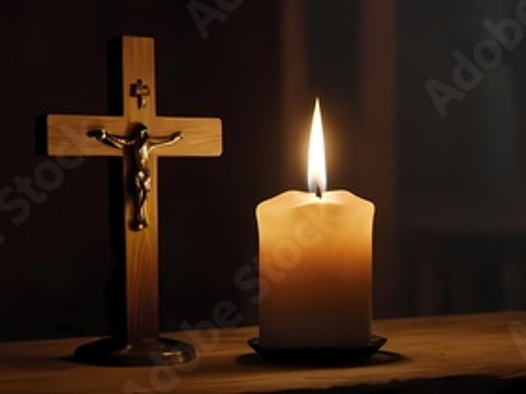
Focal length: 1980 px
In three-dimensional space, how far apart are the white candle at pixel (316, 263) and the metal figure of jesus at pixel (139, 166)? 0.13 m.
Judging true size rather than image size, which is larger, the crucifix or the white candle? The crucifix.
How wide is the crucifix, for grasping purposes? 0.11 m.
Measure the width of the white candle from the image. 0.07 m.
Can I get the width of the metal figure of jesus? 0.05 m.
